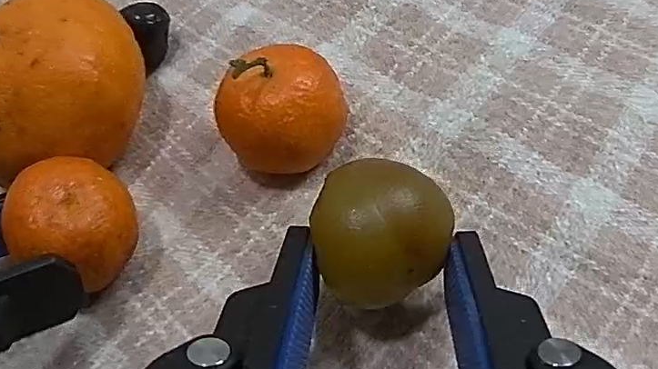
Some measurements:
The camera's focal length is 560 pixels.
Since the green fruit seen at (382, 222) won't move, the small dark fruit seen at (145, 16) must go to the right in the image to meet it.
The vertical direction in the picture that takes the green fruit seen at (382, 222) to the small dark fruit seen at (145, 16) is up.
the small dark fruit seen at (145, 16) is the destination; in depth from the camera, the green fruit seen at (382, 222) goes farther
